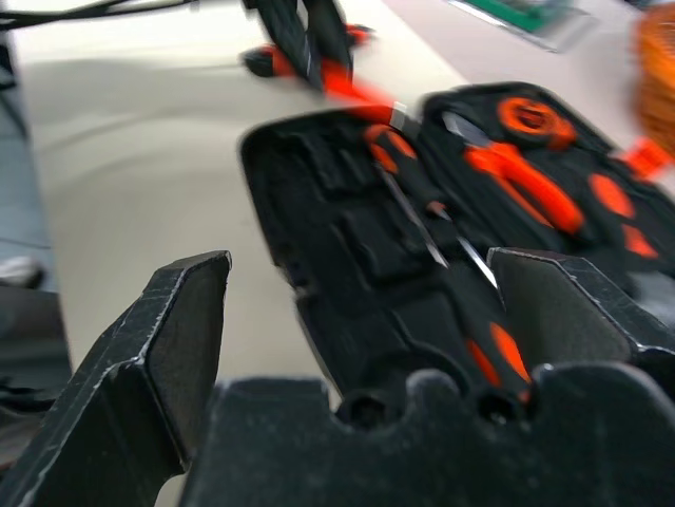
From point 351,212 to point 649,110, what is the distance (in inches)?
12.09

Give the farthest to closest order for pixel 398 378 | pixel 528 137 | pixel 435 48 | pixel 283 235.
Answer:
pixel 435 48
pixel 528 137
pixel 283 235
pixel 398 378

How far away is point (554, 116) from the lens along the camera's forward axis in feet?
1.121

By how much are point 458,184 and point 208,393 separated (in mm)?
250

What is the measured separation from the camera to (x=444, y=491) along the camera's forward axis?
39 mm

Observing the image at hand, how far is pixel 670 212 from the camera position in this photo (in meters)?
0.285

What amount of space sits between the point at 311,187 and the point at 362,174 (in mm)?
39

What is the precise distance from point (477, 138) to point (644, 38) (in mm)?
209

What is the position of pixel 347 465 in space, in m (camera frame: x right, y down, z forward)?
(0.002, 0.021, 0.042)

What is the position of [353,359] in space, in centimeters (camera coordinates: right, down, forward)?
(1.1, 5.3, 20.8)

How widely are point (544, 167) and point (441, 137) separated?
80mm

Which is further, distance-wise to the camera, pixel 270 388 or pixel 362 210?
pixel 362 210

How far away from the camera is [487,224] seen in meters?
0.269

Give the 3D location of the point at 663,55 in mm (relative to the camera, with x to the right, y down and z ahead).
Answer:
(284, -169, 351)

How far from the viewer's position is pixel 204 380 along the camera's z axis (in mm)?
76

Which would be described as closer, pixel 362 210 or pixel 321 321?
pixel 321 321

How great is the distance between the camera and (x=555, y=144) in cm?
32.7

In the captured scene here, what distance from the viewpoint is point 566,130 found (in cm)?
33.4

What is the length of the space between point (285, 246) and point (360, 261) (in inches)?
1.78

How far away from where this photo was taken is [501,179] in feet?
0.967

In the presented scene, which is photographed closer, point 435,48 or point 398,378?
point 398,378

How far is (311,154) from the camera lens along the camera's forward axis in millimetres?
296

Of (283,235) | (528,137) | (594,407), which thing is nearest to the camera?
(594,407)
